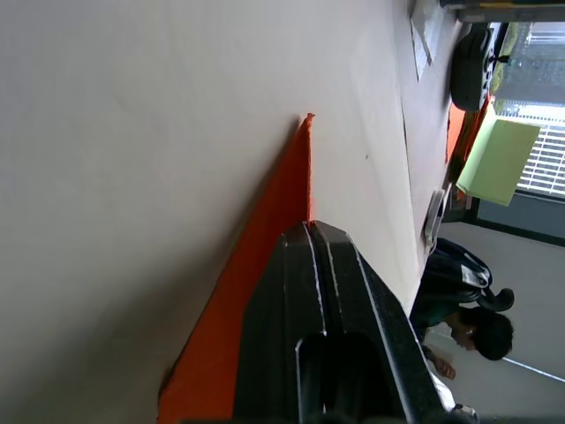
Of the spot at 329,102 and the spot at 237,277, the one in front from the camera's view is the spot at 237,277.
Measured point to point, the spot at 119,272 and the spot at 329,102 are 9.3 centimeters apart.
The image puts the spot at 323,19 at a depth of 11.2 centimeters.
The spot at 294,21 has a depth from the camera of 9.9 centimeters.
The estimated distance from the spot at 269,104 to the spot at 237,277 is 4.9 centimeters.
